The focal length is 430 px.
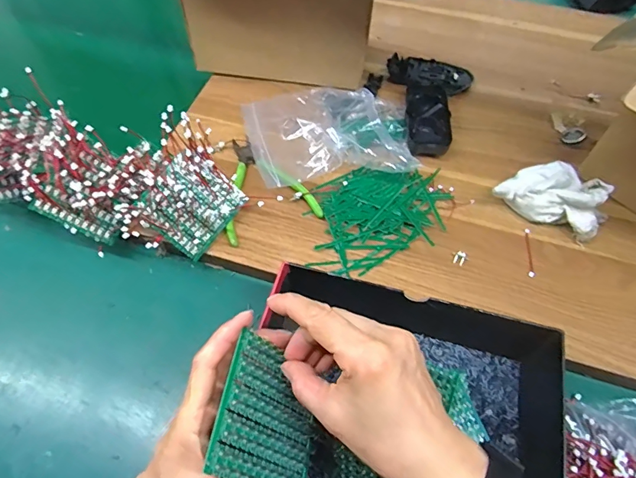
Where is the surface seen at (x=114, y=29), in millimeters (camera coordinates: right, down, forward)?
(-401, -413, 858)

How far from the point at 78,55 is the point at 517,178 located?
2.957 feet

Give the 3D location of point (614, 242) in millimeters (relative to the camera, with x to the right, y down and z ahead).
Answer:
(317, 4, 464)

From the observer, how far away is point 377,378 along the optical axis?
0.226 m

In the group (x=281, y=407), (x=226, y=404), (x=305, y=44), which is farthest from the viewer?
(x=305, y=44)

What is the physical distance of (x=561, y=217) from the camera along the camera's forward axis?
46.3 centimetres

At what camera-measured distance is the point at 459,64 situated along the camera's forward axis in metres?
0.627

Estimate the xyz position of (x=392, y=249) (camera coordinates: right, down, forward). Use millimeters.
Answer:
(79, 11, 456)

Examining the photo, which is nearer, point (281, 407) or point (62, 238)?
point (281, 407)

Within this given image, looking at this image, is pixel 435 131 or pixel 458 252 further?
pixel 435 131

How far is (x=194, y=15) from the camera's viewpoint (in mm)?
520

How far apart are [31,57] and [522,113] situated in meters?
1.013

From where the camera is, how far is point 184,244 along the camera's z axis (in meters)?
0.439

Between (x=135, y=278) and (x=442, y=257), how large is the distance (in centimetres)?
32.9

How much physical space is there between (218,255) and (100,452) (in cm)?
20.4

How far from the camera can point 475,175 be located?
51.3 centimetres

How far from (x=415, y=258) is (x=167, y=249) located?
27.0 cm

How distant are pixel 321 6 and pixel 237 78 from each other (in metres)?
0.157

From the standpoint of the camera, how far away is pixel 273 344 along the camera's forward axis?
0.301 meters

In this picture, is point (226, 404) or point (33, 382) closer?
point (226, 404)

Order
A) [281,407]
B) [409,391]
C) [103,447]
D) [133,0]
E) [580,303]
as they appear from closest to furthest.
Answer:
1. [409,391]
2. [281,407]
3. [103,447]
4. [580,303]
5. [133,0]

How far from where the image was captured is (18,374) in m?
0.413

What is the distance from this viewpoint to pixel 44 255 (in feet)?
1.592
